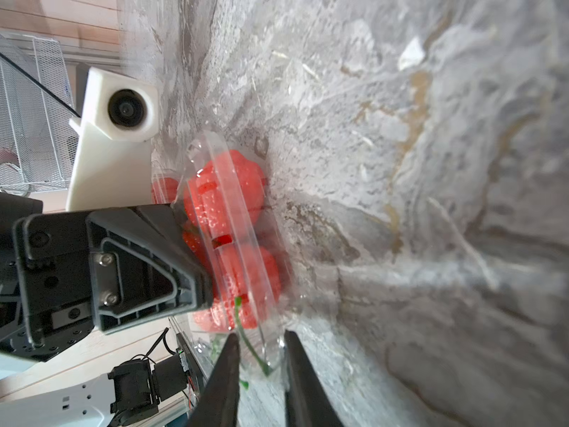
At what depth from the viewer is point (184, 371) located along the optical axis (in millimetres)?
443

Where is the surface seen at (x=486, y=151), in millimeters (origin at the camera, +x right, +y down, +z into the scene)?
(42, -12, 54)

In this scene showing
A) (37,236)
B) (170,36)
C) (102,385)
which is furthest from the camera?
(102,385)

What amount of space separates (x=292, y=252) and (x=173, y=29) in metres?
0.222

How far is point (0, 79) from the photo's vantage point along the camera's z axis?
0.505 meters

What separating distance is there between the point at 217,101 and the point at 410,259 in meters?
0.146

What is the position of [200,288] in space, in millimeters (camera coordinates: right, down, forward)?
(-38, 31, 104)

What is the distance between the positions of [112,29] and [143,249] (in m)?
0.847

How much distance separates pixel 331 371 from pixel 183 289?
0.247ft

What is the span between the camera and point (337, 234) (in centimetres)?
9.3

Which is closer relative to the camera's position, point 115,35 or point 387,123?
point 387,123

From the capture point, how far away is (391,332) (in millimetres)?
81

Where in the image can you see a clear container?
[233, 229]

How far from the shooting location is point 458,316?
0.065 meters

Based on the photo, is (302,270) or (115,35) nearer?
(302,270)

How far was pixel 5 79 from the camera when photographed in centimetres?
51.0

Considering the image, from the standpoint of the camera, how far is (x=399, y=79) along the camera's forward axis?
6.5 cm

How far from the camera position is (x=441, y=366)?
2.77 inches
